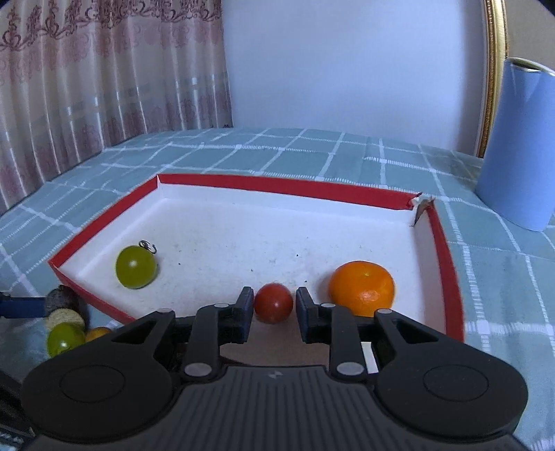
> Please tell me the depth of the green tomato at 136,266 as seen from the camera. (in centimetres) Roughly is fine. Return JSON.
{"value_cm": 17}
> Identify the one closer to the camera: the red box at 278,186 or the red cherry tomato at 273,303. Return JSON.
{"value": "red cherry tomato"}
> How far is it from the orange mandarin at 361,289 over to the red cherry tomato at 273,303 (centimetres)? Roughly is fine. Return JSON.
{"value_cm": 5}
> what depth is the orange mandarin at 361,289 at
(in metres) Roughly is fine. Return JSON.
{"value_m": 0.14}
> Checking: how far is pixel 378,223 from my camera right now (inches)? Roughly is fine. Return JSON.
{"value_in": 9}
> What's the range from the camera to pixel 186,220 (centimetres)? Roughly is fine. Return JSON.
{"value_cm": 26}
